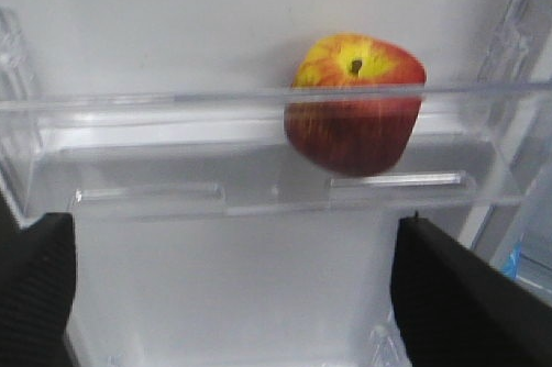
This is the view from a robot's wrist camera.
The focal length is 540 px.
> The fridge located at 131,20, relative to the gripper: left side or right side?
left
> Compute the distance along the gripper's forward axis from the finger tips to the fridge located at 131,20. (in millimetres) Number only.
197
